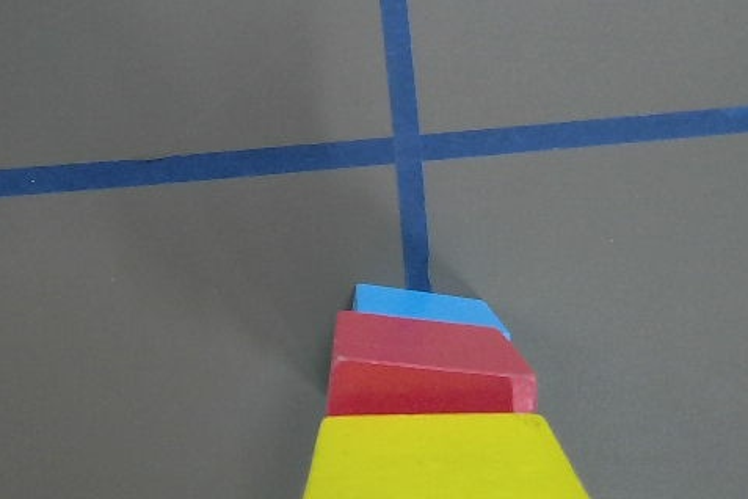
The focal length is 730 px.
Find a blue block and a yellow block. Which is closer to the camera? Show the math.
Blue block: pixel (425, 306), depth ≈ 25.1 cm
Yellow block: pixel (441, 480), depth ≈ 14.3 cm
Compare the depths: 14.3 < 25.1
Closer to the camera: yellow block
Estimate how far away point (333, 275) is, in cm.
27.3
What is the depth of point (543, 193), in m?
0.28
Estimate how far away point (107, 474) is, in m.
0.27
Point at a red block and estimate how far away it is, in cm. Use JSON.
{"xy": [425, 364], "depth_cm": 19.3}
